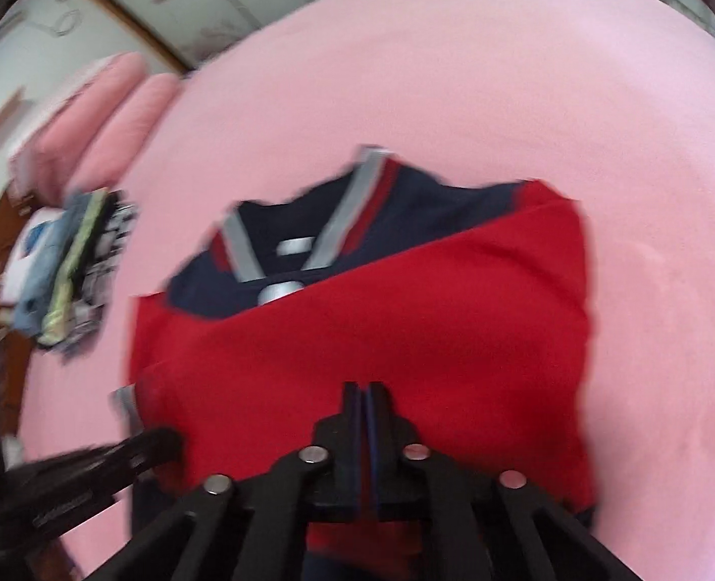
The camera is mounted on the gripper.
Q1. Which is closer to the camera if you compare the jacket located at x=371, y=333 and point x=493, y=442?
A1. Point x=493, y=442.

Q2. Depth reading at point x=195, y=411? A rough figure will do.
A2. 17 cm.

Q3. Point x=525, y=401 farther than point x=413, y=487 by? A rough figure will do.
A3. 3 cm.

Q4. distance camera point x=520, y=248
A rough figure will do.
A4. 12 cm.

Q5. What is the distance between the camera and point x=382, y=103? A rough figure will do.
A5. 22 cm.

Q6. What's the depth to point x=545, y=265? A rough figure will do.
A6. 11 cm.

